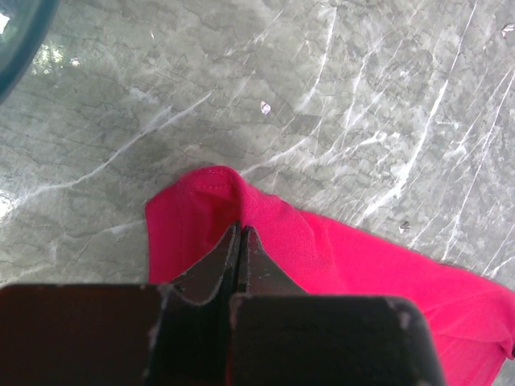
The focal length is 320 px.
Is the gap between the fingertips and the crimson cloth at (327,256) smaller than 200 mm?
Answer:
yes
